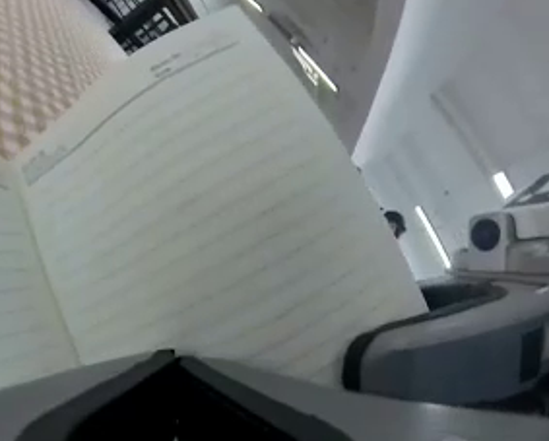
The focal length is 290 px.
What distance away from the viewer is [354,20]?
14.635 ft

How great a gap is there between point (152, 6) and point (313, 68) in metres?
6.274

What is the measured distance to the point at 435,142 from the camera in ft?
16.861

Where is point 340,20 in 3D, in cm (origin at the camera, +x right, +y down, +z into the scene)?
(135.6, -346.6, 475.1)

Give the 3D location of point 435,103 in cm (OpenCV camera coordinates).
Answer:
(260.4, -175.5, 445.4)

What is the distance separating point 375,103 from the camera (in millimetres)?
3208

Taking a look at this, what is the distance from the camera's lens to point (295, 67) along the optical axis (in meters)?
6.821

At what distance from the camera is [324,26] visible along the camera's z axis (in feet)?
17.144

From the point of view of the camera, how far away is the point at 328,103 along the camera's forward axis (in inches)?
282.42

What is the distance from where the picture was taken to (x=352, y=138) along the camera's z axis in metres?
4.461

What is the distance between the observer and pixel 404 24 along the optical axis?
1943 millimetres

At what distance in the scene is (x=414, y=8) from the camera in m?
1.814

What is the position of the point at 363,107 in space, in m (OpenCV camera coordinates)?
(1.088, -1.292, 3.423)
